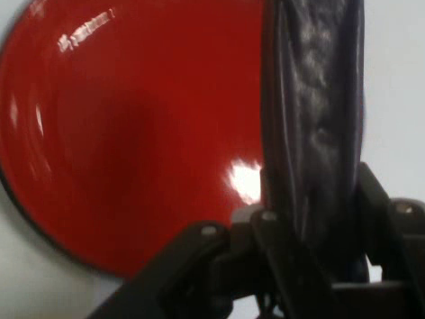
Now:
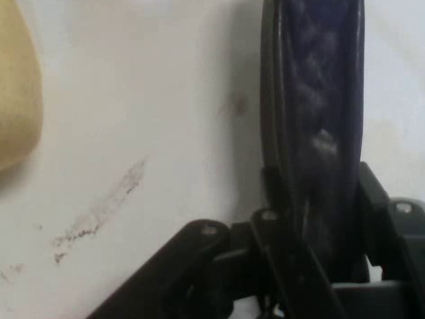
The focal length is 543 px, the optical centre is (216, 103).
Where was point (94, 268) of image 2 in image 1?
out of view
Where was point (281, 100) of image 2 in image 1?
moved
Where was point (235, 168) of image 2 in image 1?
out of view
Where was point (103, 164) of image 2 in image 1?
out of view
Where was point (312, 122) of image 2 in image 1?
moved
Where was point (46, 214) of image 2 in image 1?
out of view
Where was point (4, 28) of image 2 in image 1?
out of view
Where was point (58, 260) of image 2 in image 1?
out of view
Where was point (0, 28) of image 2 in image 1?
out of view
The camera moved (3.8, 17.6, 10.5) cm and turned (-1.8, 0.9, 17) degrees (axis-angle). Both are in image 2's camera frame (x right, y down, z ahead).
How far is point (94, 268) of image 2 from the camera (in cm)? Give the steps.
Match in image 1: out of view, so can't triangulate
Depth by eye: about 21.1 cm
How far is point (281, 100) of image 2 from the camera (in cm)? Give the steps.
Match in image 1: it moved, so can't triangulate
Depth by eye: about 17.0 cm
